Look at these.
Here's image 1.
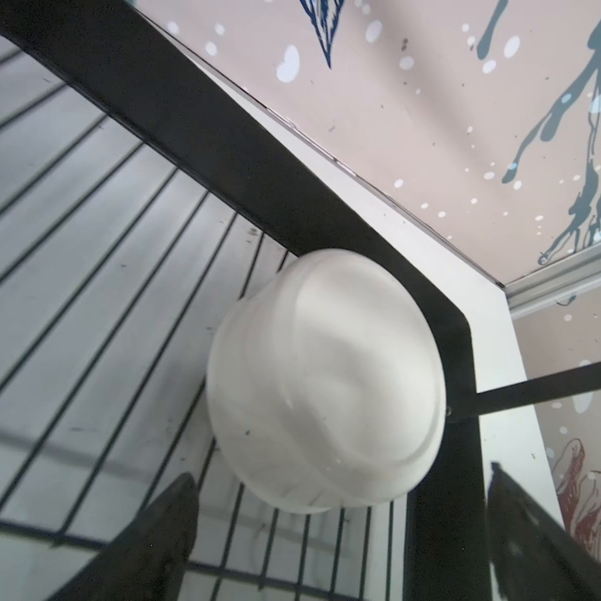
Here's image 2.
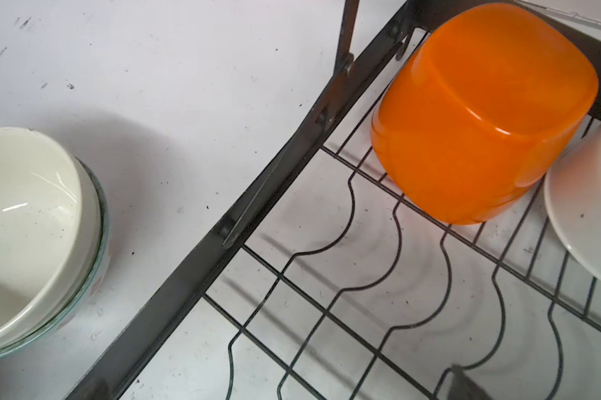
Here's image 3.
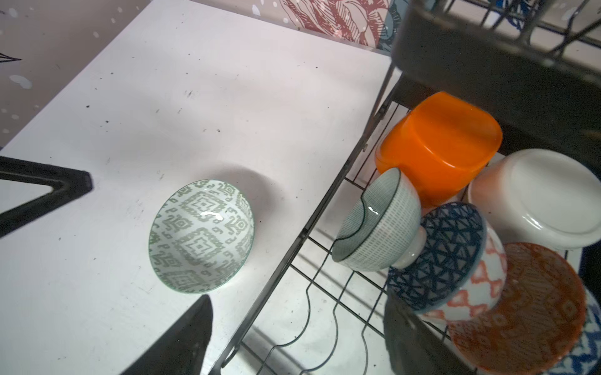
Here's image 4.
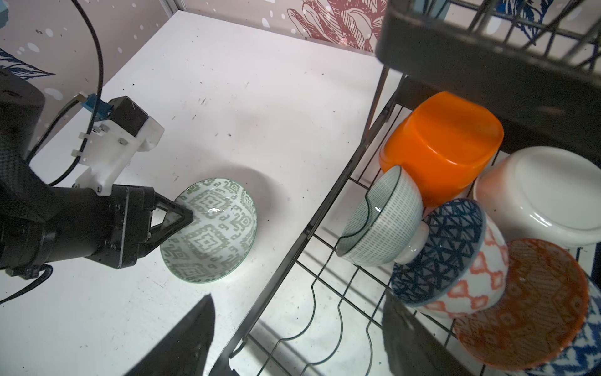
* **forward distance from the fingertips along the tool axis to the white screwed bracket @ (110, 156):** 12.2 cm
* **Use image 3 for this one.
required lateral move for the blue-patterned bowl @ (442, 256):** right
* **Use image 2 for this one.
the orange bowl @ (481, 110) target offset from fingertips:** right 10.5 cm, up 3.7 cm, forward 11.9 cm
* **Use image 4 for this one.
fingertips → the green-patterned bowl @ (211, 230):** 23.1 cm
